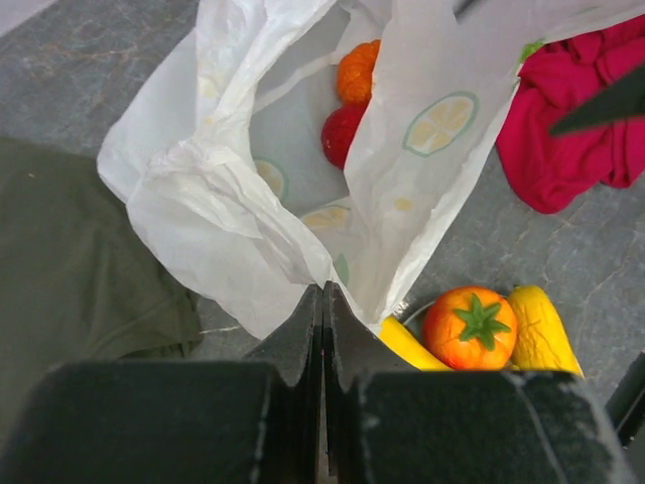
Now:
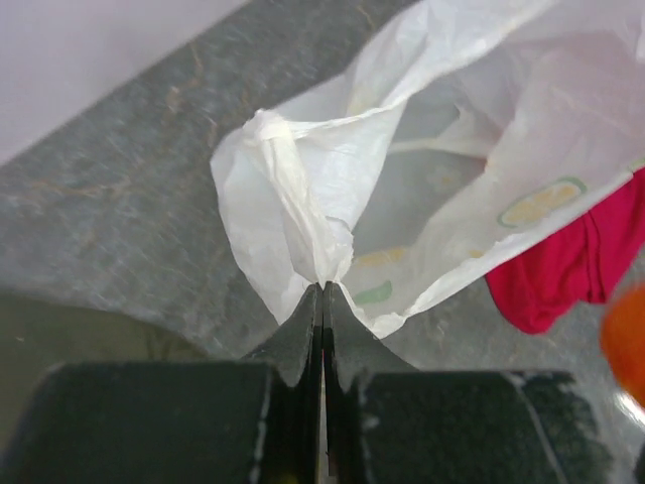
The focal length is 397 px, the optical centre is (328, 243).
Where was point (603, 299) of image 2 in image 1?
[626, 184]
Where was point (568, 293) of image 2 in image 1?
[588, 172]
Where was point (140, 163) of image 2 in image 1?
[149, 30]
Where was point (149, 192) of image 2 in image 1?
[157, 57]
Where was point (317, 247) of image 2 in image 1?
moved
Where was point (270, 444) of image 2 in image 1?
on the gripper
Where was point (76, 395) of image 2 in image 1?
on the gripper
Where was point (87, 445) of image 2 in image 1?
on the gripper
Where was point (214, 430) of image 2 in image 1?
on the gripper
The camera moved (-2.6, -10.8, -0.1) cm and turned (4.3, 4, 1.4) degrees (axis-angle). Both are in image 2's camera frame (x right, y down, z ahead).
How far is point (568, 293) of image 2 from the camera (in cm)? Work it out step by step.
In image 1: (588, 172)
Lens distortion: small
With the camera's turn undone = (588, 172) rotated by (-4.3, -4, -1.4) degrees = (546, 199)
Parallax in y = 199 − 293 = -94 px
Pixels from centre = 199 − 243 = -44 px
Depth = (focal length × move down − pixels from centre × move ahead) / parallax = (397 × (-10.8) − (-44) × (-0.1)) / (-94) = (-4287.6 − 4.4) / (-94) = -4292 / (-94) = 45.7 cm
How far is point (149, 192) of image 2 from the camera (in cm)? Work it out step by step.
In image 1: (157, 57)
Lens distortion: small
With the camera's turn undone = (157, 57) rotated by (-4.3, -4, -1.4) degrees = (125, 91)
Parallax in y = 91 − 192 = -101 px
Pixels from centre = 91 − 243 = -152 px
Depth = (focal length × move down − pixels from centre × move ahead) / parallax = (397 × (-10.8) − (-152) × (-0.1)) / (-101) = (-4287.6 − 15.2) / (-101) = -4302.8 / (-101) = 42.6 cm
